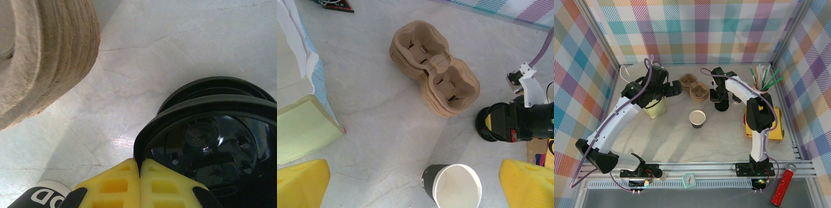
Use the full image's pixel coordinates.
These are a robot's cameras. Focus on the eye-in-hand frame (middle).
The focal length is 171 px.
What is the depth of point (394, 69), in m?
0.415
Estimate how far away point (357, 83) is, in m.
0.381
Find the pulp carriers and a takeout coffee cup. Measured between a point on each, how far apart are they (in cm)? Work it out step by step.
Pulp carriers: at (435, 66), depth ~ 34.0 cm
Takeout coffee cup: at (456, 188), depth ~ 35.0 cm
Gap across the image ~ 25.4 cm
Depth gap = 35.0 - 34.0 = 1.0 cm
Total distance = sqrt(gap across the image**2 + depth gap**2) = sqrt(25.4**2 + 1.0**2) = 25.4 cm
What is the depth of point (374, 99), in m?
0.385
